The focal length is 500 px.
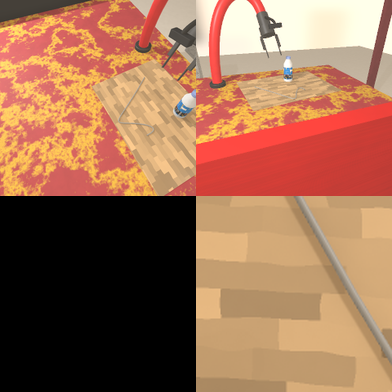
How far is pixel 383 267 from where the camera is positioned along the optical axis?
33.3cm

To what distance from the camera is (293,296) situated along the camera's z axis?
32.4 centimetres

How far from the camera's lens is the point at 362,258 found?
13.03 inches

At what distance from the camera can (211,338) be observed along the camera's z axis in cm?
31.6
